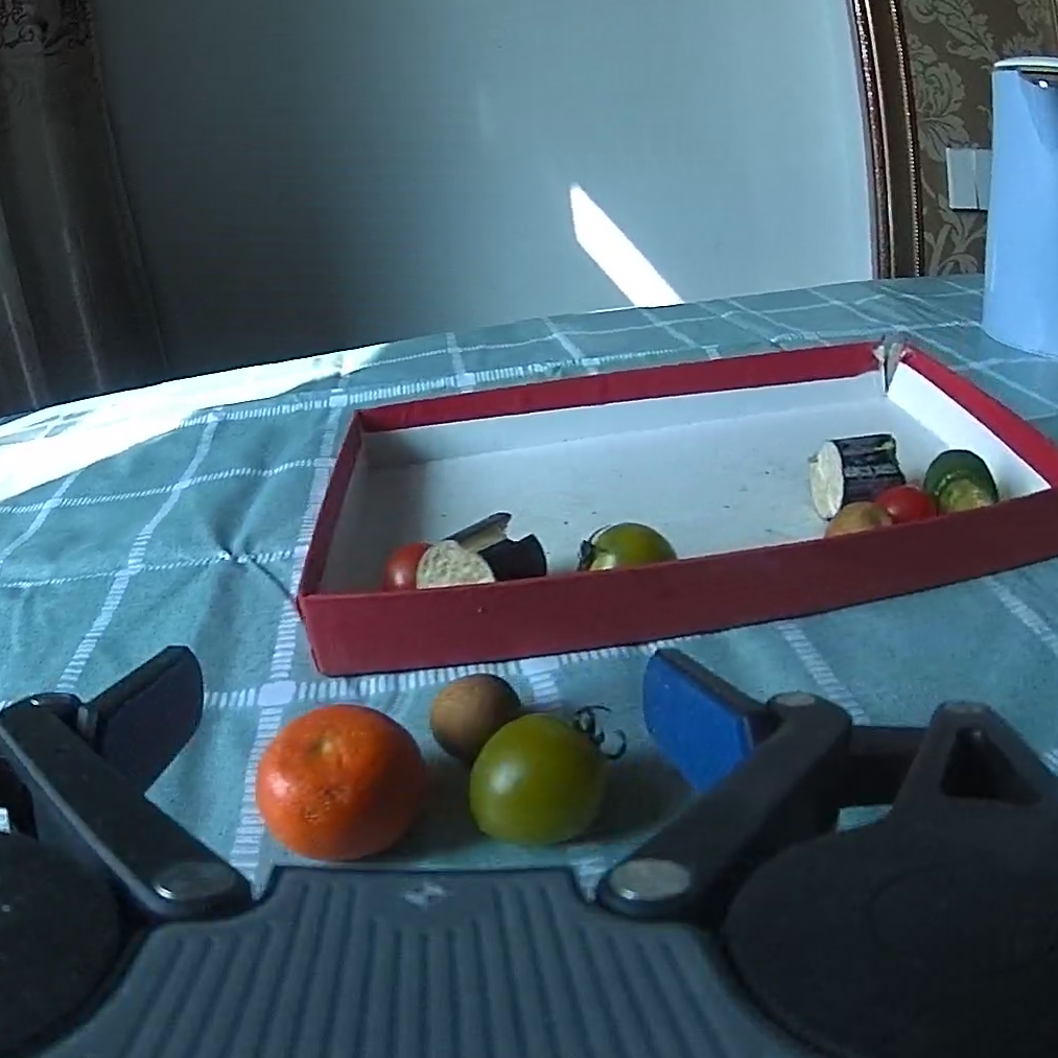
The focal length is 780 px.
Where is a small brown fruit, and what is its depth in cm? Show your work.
Pixel: (475, 716)
Opposite edges: (438, 744), (504, 680)
Size in the image = sqrt((504 - 438)^2 + (744 - 680)^2) = 92 px
Physical size ≈ 2.6 cm
Distance = focal length * physical size / size in the image = 780 * 2.6 / 92 = 22.0 cm
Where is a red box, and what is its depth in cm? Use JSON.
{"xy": [698, 602], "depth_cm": 24.3}
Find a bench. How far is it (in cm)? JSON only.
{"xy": [50, 559], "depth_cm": 37.8}
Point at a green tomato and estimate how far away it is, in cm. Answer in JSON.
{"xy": [538, 779], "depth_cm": 17.2}
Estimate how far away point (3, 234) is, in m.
0.935
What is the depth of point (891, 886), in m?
0.052
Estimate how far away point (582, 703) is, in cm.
23.1
